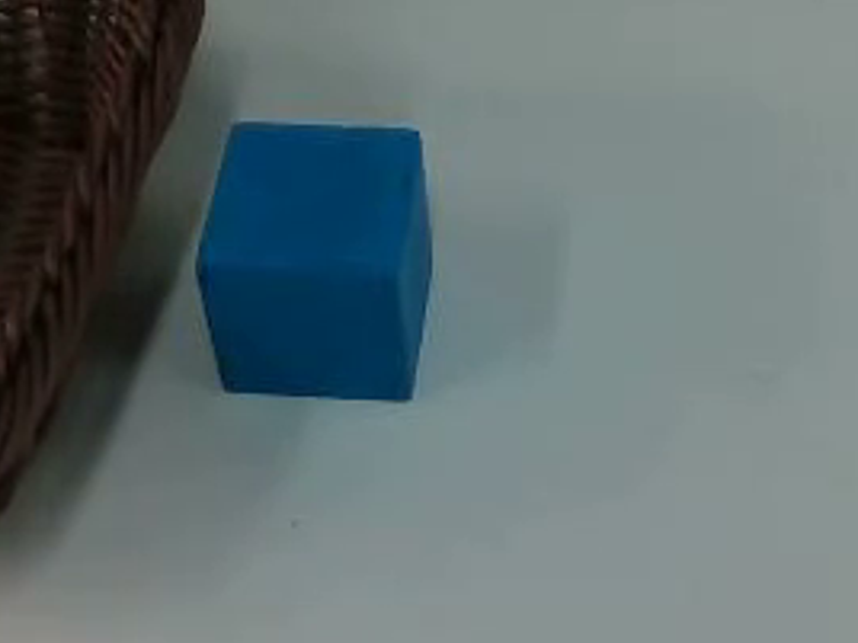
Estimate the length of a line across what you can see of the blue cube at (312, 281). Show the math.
Real size ≈ 6.8 cm
Edges: (309, 395), (318, 127)
Apparent size = √((318 - 309)² + (395 - 127)²) = 268 px
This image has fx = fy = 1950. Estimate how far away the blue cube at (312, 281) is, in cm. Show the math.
Distance = focal length · real size / apparent size = 1950 · 6.8 / 268 = 49.5 cm
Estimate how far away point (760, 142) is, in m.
0.55
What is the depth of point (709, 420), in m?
0.49
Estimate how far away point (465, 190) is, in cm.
54.2
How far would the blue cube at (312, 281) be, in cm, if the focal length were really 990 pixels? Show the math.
Distance = focal length · real size / apparent size = 990 · 6.8 / 268 = 25.1 cm
